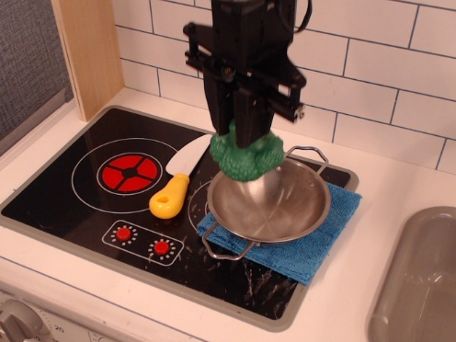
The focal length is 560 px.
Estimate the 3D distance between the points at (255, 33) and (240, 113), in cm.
5.2
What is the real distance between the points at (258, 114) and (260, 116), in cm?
1.9
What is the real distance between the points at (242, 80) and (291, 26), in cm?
4.6
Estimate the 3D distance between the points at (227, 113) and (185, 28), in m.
0.063
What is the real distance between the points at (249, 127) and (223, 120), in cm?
3.4
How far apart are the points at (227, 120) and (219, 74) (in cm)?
3.9
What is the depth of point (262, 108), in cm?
36.2
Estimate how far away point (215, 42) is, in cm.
35.0
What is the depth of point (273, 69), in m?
0.338
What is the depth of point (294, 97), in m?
0.338
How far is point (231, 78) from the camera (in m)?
0.368
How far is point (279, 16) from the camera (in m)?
0.341
